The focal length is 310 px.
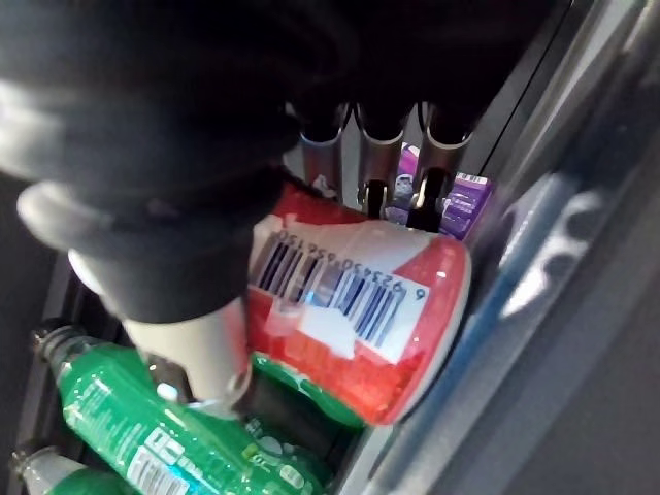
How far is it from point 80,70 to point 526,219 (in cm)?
8.8

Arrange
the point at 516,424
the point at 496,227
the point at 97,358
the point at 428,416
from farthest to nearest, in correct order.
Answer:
1. the point at 97,358
2. the point at 496,227
3. the point at 428,416
4. the point at 516,424

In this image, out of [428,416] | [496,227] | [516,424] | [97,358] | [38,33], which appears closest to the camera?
[38,33]

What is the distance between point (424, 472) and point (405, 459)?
0.01m

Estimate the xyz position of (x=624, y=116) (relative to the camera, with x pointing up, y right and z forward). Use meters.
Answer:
(0.029, 0.061, 0.063)

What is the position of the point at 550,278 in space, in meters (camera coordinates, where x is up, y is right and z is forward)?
(-0.004, 0.046, 0.064)

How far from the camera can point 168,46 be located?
0.04 meters

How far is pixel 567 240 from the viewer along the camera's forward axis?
0.06m

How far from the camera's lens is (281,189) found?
67mm

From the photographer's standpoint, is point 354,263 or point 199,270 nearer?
point 199,270

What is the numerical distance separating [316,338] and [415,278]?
0.03 metres

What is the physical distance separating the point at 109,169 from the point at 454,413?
0.09 meters

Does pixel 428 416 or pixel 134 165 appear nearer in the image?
pixel 134 165

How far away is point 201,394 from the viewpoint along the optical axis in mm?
89

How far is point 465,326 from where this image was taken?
8.3 cm

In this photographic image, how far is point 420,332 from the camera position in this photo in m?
0.08

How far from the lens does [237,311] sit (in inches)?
3.07

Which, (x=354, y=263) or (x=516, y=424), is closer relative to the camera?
(x=516, y=424)

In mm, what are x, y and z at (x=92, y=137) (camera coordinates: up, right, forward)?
(16, -31, 42)

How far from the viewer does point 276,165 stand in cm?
6.4

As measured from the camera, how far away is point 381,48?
62 mm

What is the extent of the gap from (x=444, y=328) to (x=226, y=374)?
6.1cm
